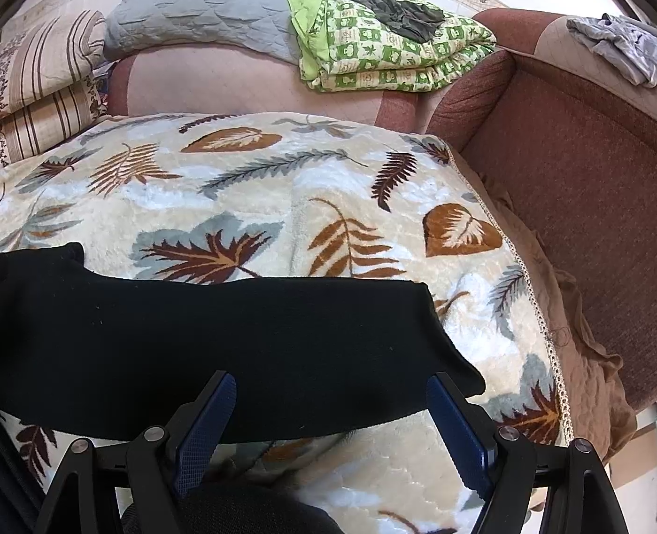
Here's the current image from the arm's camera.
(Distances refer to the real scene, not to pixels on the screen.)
- Tell me how far it is between the spot at (144, 438) and the spot at (381, 356). Tell me briefly.
- About 14.4 centimeters.
- does the spot at (416, 138) exceed 30 centimeters in distance from the camera
- yes
- How much further from the lens than the spot at (144, 438) is the spot at (381, 356)? Tell me briefly.
- by 11.3 centimeters
- Report the depth value at the spot at (142, 350). Tell me briefly.
- Its depth is about 14.9 centimeters.
- The spot at (208, 98) is how far from the camera? Tell me briefly.
- Looks like 54.9 centimeters.
- depth of the spot at (506, 285)
Tell me briefly.
- That's 29.2 centimeters.
- What's the camera depth reading for the spot at (407, 318)? Tell me briefly.
- Estimated at 19.8 centimeters.
